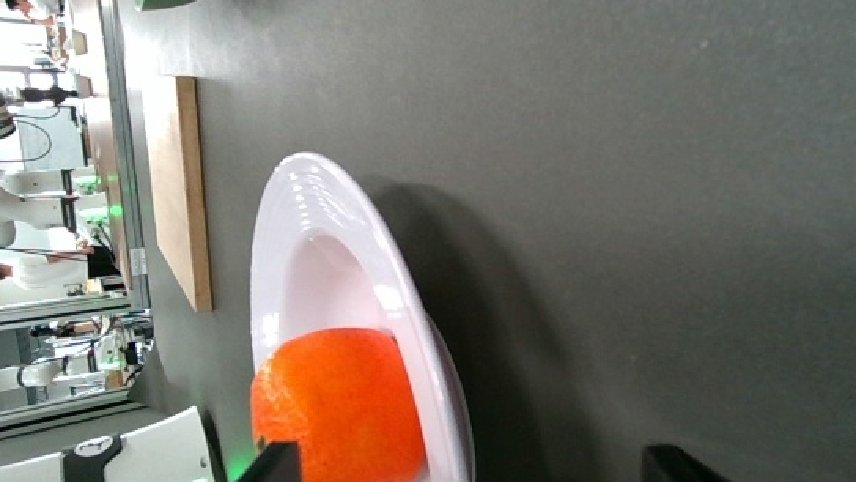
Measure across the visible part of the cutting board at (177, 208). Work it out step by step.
Physical span ≈ 23.4 cm
Edges: (168, 75), (184, 292)
Apparent span = √((184 − 168)² + (292 − 75)²) = 218 px
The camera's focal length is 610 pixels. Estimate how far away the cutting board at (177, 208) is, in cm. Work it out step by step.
Distance from the camera = focal length × physical span ÷ apparent span = 610 × 23.4 ÷ 218 = 65.5 cm
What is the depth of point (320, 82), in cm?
30.0
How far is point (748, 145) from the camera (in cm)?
11.8
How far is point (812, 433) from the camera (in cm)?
11.3
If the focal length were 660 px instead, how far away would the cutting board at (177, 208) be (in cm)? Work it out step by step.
Distance from the camera = focal length × physical span ÷ apparent span = 660 × 23.4 ÷ 218 = 70.8 cm
